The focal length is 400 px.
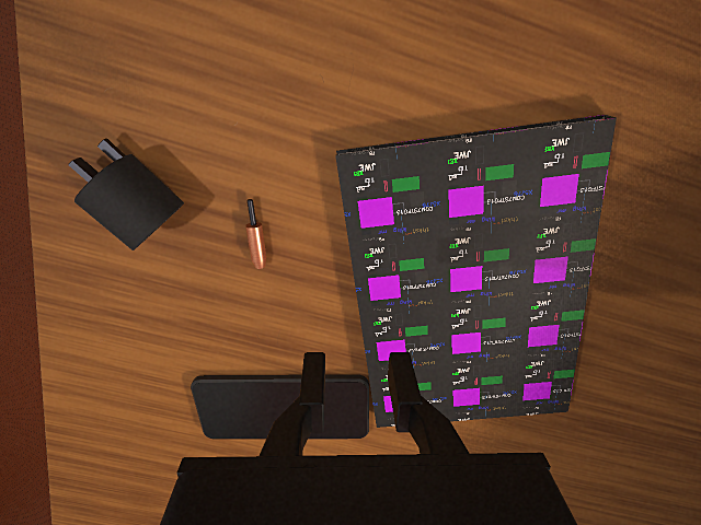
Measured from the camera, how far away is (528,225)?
26.2 cm

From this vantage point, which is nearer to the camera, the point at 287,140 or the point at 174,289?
the point at 287,140

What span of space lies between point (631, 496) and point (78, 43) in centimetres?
60.1

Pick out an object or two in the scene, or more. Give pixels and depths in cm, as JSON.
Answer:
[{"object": "plug", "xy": [255, 238], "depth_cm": 27.2}, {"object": "charger", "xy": [125, 196], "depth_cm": 22.8}, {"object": "book", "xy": [477, 261], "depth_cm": 27.5}, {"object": "phone", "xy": [268, 397], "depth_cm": 34.4}]

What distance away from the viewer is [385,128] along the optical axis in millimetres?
248

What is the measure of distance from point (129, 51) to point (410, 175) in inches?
6.93

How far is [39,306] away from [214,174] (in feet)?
0.605

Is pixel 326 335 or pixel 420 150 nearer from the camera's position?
pixel 420 150

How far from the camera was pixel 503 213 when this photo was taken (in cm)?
25.9

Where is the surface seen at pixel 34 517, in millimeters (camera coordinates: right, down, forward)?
(-1420, 1149, 1818)

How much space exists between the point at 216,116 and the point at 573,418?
381 millimetres

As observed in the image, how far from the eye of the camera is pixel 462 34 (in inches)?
8.81

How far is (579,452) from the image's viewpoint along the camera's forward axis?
15.12 inches

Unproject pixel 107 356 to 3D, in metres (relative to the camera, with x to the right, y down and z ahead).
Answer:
(-0.201, 0.078, 0.336)

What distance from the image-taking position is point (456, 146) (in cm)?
23.9

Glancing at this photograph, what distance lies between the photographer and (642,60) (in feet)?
0.750

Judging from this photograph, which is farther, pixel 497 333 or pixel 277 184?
pixel 497 333

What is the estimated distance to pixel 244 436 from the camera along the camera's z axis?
368mm
